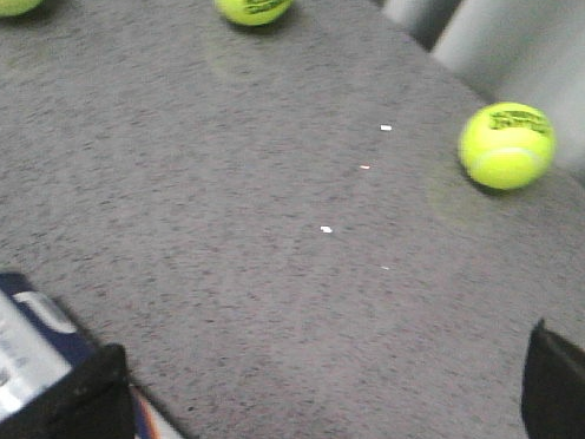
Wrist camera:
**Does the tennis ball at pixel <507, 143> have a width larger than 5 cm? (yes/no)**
Yes.

